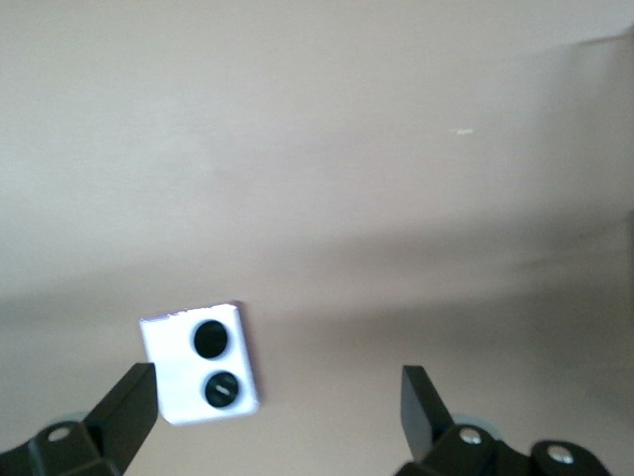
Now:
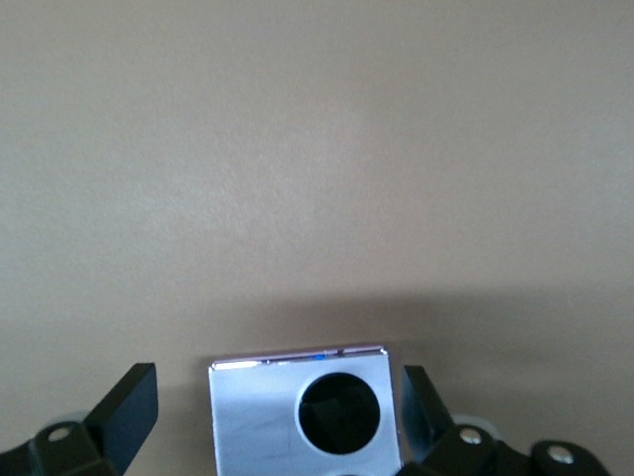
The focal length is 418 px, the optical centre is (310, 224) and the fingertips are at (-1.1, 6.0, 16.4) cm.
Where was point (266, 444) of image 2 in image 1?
[178, 363]
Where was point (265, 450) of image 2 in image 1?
[178, 368]
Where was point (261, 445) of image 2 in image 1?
[176, 365]
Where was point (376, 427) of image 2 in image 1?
[232, 347]
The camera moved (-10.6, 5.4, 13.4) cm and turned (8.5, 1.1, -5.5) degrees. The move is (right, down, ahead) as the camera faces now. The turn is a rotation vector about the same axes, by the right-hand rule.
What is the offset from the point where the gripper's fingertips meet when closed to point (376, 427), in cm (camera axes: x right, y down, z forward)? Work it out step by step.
In image 1: (232, 347)
Lens distortion: small
With the camera's turn undone = (232, 347) rotated by (-8.5, -1.1, 5.5) degrees = (204, 409)
Disparity in x = 204 - 376 = -172 px
Pixels from centre = 204 - 310 = -106 px
Depth = (focal length · move right - pixels from centre · move ahead) / disparity = (418 · (-10.6) - (-106) · 13.4) / (-172) = (-4430.8 - (-1420.4)) / (-172) = -3010.4 / (-172) = 17.5 cm
Right of the camera = (x - centre x) · depth / focal length = (376 - 310) · 17.5 / 418 = 2.8 cm
Down from the camera = (y - centre y) · depth / focal length = (427 - 224) · 17.5 / 418 = 8.5 cm
Offset = (right, down, depth) - fingertips = (2.8, 8.5, 17.5) - (-1.1, 6.0, 16.4) = (3.9, 2.5, 1.1) cm
Would closing now pinch that exact spot? no
